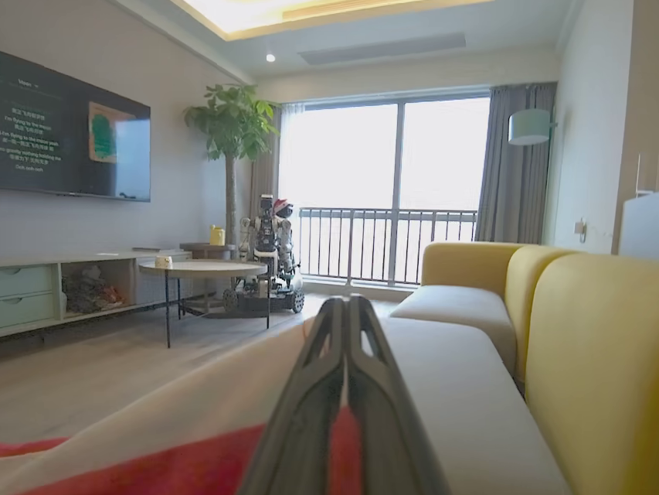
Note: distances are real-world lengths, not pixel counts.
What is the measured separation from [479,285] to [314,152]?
2371mm

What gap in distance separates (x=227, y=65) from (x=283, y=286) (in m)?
2.23

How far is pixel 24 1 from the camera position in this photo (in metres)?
2.15

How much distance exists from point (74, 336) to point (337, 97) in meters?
3.00

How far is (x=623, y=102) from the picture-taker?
5.103ft

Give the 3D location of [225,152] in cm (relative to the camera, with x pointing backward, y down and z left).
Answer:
(-344.0, -84.5, 93.1)

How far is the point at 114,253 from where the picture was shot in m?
2.66

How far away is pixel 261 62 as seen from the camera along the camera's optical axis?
12.245 ft

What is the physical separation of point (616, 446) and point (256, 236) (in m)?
2.86

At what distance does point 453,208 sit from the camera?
3.64 metres

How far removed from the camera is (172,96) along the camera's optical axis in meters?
3.17

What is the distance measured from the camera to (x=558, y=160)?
2852 mm

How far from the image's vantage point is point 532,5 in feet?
8.83

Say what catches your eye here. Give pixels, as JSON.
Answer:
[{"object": "garment", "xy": [154, 476]}]

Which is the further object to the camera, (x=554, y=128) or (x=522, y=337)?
(x=554, y=128)

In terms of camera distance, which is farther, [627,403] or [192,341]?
[192,341]

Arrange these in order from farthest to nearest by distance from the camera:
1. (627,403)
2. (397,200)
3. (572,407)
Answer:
(397,200) → (572,407) → (627,403)

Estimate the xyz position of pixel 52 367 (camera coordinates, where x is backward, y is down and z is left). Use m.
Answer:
(-1.963, 0.615, 1.412)
